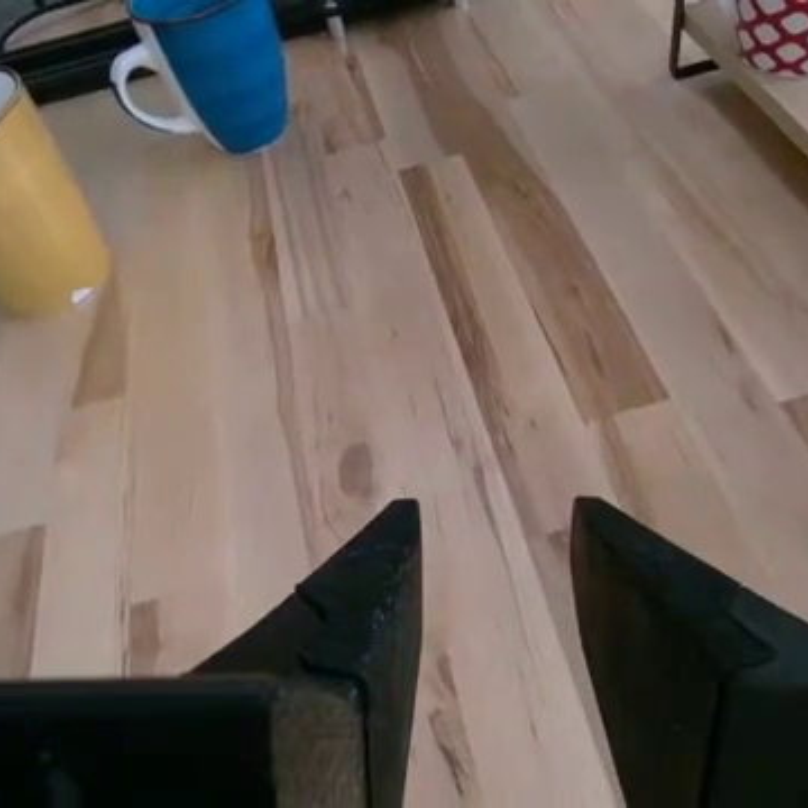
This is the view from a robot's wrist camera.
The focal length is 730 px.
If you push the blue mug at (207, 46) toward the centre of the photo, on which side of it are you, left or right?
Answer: Left.
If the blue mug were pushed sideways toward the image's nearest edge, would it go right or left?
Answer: Left.
